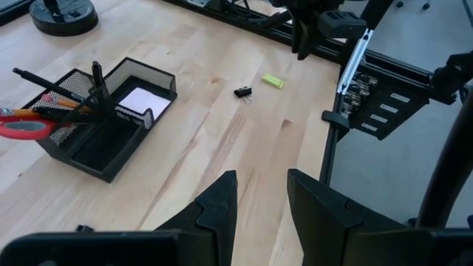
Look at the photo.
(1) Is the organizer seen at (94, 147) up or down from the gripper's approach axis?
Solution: down
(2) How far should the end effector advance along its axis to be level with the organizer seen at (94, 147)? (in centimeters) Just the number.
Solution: 25.0
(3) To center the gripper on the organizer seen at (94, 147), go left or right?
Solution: left
